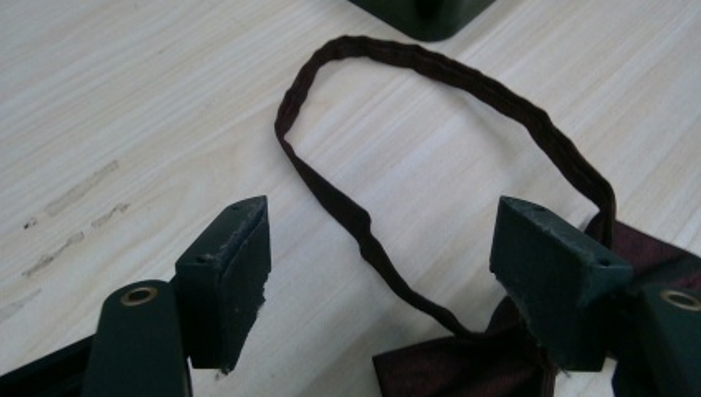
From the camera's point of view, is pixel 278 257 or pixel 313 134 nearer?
pixel 278 257

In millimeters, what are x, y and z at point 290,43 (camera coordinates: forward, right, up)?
(210, -34, 91)

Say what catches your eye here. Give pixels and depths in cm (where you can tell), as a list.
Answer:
- looped strap [430,166]: 16.6 cm
- dark bow tie [450,368]

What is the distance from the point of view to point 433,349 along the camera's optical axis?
0.13 metres

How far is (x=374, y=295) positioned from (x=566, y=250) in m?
0.08

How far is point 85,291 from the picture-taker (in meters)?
0.15

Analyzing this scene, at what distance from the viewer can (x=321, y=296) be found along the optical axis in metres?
0.14

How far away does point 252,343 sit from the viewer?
13.8 centimetres

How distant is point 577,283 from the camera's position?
0.07 meters

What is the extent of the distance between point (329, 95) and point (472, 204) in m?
0.09

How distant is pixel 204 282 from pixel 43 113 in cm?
20.7

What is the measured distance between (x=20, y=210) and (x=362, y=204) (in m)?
0.17

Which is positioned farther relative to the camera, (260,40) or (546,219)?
(260,40)

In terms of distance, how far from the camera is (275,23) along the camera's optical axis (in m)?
0.22

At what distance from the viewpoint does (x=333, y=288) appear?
5.71 inches

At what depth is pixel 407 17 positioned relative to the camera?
0.640 ft

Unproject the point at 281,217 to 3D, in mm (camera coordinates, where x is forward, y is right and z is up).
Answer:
(161, -30, -9)

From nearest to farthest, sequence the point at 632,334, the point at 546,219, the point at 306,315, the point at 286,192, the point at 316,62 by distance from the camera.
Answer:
the point at 632,334 < the point at 546,219 < the point at 306,315 < the point at 286,192 < the point at 316,62
